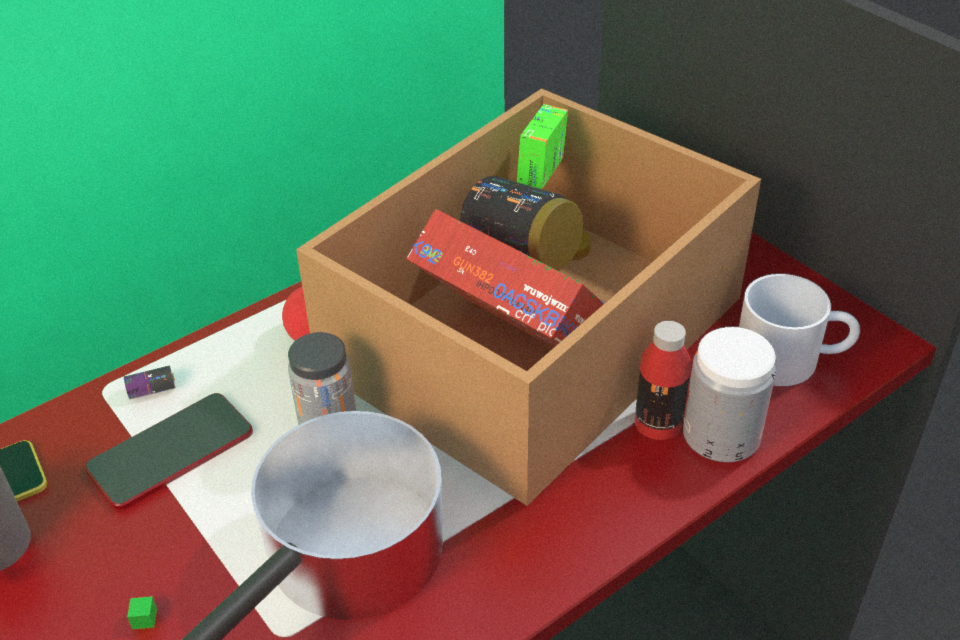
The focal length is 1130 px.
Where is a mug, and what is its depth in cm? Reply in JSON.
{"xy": [793, 310], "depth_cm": 125.9}
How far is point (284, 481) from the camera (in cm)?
108.0
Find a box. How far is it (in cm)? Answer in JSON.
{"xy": [503, 279], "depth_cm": 114.1}
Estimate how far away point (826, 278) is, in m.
1.357
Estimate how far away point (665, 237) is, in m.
1.342
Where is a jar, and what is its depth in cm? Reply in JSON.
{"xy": [525, 219], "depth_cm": 121.4}
